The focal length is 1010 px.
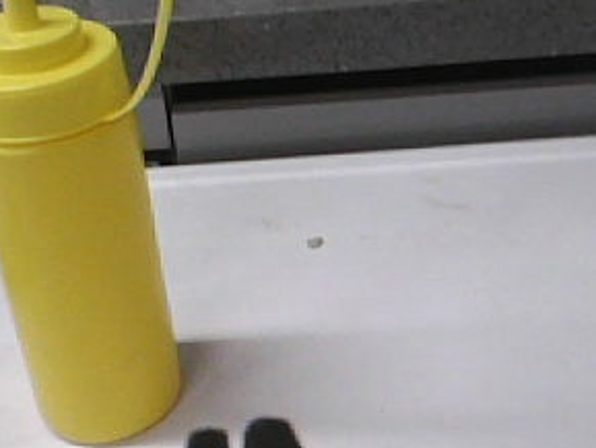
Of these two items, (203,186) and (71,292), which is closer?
(71,292)

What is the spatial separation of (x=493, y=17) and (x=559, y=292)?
16.0cm

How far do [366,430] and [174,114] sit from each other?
10.36 inches

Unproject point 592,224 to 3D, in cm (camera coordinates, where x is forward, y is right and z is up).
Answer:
(53.6, 15.2, 0.0)

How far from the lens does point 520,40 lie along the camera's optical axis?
56.6cm

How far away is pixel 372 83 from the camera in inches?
24.08

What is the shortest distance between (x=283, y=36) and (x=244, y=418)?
228mm

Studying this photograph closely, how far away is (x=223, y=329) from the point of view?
481 mm

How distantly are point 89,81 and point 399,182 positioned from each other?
0.276m

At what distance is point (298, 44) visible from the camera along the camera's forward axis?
1.849 ft

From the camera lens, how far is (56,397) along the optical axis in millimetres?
406

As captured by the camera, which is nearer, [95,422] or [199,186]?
[95,422]

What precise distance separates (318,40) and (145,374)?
23.5cm

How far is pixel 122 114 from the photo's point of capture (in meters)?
0.341

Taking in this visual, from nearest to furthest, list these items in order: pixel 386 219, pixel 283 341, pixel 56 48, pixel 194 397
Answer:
pixel 56 48, pixel 194 397, pixel 283 341, pixel 386 219

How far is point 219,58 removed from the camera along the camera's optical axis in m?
0.568

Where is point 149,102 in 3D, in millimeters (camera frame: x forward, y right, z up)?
(605, -89, 73)

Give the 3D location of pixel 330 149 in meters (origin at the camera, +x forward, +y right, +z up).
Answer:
(0.620, 0.020, 0.045)

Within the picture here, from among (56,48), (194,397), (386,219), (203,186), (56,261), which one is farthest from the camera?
(203,186)

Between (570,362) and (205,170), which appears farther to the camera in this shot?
(205,170)

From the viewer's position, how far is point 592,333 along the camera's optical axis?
18.26 inches

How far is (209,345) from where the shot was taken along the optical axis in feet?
1.548

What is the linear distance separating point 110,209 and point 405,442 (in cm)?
15.4
